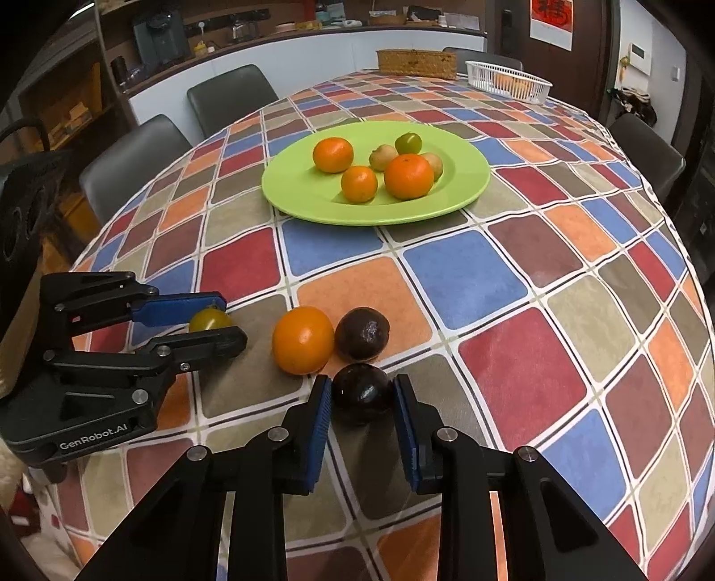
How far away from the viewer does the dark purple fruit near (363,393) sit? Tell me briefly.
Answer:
0.107 meters.
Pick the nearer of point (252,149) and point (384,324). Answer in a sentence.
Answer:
Point (384,324) is closer to the camera.
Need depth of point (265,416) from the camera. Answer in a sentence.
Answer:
That's 0.132 meters.
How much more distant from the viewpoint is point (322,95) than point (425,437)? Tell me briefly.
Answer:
Looks like 0.438 meters.
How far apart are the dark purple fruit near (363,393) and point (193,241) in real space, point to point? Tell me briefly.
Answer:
Somewhere around 0.224 meters.
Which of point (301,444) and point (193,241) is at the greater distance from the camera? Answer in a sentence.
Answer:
The farther one is point (193,241).
